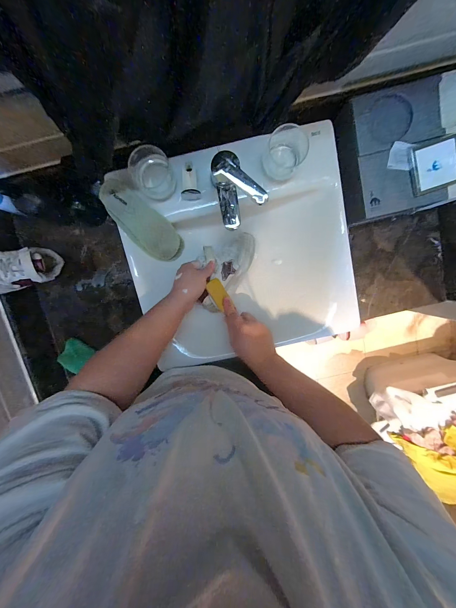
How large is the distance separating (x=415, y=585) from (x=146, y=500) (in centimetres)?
19.7

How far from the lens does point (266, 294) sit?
0.602m

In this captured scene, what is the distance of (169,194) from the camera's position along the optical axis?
48.8 cm

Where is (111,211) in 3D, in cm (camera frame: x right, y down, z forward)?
(-23.3, -18.6, 49.2)

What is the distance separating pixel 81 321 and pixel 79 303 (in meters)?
0.050

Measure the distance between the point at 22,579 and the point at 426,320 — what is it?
6.142 ft

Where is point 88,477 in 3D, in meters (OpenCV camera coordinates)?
(-0.114, 0.141, 0.195)

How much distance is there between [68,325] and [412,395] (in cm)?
132.1

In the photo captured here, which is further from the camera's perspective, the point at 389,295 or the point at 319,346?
the point at 319,346

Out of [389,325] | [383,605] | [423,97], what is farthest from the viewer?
[389,325]

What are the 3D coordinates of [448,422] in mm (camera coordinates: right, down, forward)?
(878, 474, 943)

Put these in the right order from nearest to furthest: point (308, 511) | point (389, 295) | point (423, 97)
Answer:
point (308, 511), point (423, 97), point (389, 295)

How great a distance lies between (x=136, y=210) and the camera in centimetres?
48.2

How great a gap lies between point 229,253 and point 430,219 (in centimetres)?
55.1

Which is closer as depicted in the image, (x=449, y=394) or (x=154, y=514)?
(x=154, y=514)

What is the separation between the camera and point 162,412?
27.2cm

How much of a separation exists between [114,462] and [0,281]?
52.0 cm

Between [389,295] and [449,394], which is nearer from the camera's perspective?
[389,295]

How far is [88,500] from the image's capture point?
179mm

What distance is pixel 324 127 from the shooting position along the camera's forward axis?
480mm

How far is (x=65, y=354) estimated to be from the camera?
63.0 centimetres

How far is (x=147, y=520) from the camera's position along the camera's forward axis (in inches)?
6.86

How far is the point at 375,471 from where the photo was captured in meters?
0.284
